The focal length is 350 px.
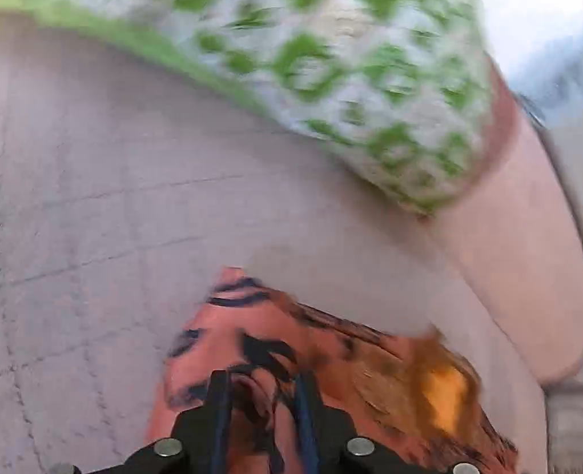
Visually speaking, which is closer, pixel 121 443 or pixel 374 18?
pixel 121 443

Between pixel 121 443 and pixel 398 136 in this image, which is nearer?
pixel 121 443

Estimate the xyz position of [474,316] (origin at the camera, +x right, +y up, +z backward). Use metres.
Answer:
(0.260, -0.101, -0.438)

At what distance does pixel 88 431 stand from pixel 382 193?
332mm

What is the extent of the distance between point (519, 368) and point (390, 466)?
2.222 ft

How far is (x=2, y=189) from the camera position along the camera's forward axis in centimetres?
11.6

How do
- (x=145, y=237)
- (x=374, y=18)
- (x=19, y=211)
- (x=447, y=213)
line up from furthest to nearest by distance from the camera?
(x=447, y=213)
(x=374, y=18)
(x=145, y=237)
(x=19, y=211)

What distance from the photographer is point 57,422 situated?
0.094 m

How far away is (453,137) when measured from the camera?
25.6cm

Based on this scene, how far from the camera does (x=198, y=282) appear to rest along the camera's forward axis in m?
0.161

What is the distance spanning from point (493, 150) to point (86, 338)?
545 millimetres

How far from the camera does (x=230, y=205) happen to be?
0.655ft

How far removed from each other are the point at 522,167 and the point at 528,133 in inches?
2.30

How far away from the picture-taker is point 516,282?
57.7 centimetres

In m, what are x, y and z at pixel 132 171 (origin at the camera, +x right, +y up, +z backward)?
(-0.079, 0.036, -0.164)

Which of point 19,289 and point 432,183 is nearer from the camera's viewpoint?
point 19,289

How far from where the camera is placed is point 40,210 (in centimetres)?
12.6

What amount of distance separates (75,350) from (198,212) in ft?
0.311

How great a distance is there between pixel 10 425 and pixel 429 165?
1.024ft

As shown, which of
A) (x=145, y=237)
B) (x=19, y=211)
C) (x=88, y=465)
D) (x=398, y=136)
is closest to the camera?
(x=88, y=465)

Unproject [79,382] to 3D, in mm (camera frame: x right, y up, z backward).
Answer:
(-81, -53, -107)

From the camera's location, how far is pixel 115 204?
15.0cm

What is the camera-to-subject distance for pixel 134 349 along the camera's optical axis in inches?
5.01
